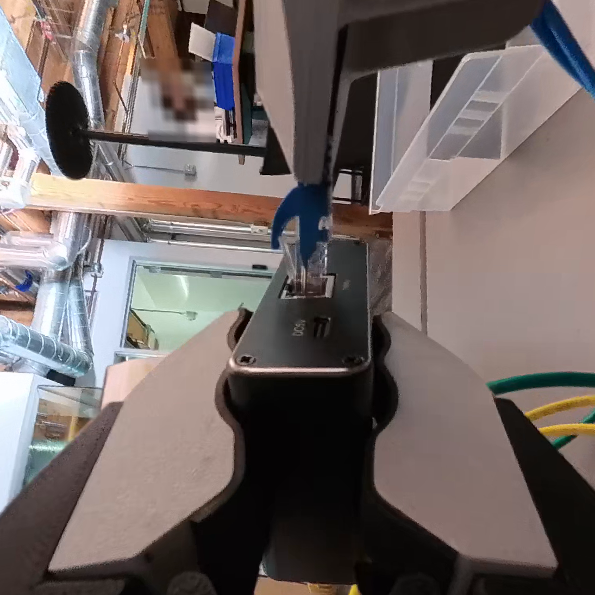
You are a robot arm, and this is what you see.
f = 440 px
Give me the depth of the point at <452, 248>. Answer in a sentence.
The camera sees the point at <452, 248> at a depth of 21.4 in.
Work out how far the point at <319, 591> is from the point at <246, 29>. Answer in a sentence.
The 3D distance between the point at <319, 591> and the point at <246, 29> comes to 109.2 in.
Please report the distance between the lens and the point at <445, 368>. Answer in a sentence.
The point at <445, 368> has a depth from the camera of 3.9 in.
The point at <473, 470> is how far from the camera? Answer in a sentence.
From the viewpoint of this photo, the point at <473, 470> is 2.8 in away.
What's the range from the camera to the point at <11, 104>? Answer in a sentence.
Looking through the camera, the point at <11, 104> is about 114.7 in away.
